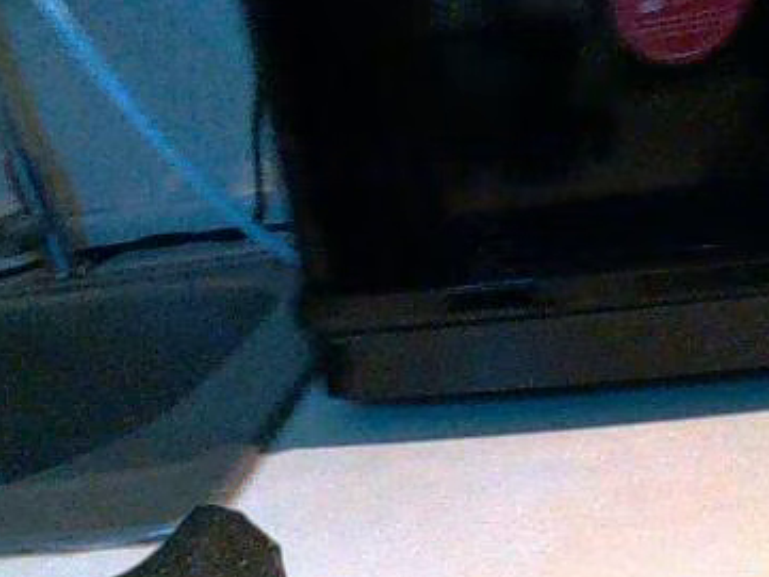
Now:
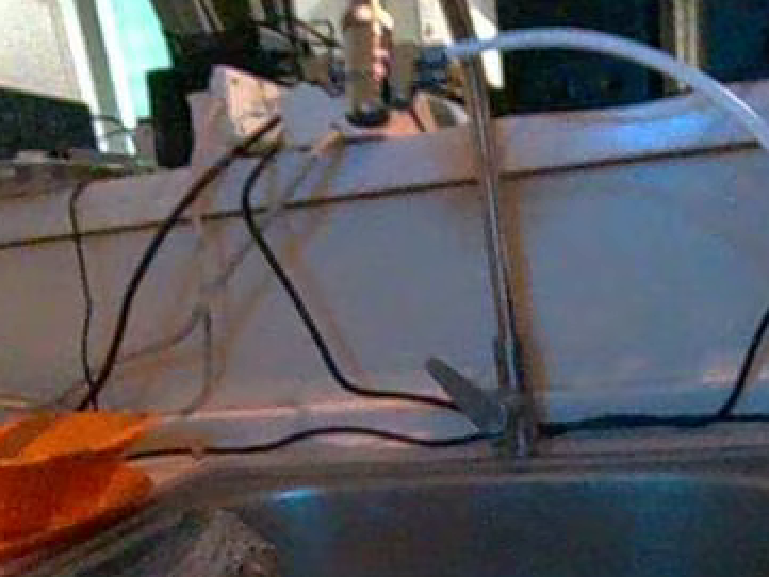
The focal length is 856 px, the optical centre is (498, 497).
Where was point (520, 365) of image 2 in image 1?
[41, 193]
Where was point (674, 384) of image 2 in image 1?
[207, 202]
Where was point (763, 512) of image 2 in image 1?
[251, 309]
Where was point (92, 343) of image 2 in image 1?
out of view
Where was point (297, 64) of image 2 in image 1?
out of view
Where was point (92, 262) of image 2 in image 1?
out of view
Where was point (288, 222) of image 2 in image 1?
out of view
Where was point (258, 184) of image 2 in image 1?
out of view
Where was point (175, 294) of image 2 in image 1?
out of view
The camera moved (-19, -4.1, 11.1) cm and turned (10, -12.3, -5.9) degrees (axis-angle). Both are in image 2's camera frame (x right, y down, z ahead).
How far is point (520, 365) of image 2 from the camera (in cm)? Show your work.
In image 1: (41, 193)
Lens distortion: small
Without the rotation = (41, 193) rotated by (-10, 12.3, 5.9) degrees = (292, 340)
Parallax in x = 292 - 520 = -228 px
Pixels from centre = 292 - 498 = -206 px
Depth = (focal length * move right - pixels from centre * move ahead) / parallax = (856 * (-19) - (-206) * 11.1) / (-228) = (-16264 - (-2286.6)) / (-228) = -13977.4 / (-228) = 61.3 cm
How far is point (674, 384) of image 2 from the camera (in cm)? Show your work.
In image 1: (207, 202)
Lens distortion: small
Without the rotation = (207, 202) rotated by (-10, 12.3, 5.9) degrees = (430, 354)
Parallax in x = 430 - 674 = -244 px
Pixels from centre = 430 - 498 = -68 px
Depth = (focal length * move right - pixels from centre * move ahead) / parallax = (856 * (-19) - (-68) * 11.1) / (-244) = (-16264 - (-754.8)) / (-244) = -15509.2 / (-244) = 63.6 cm
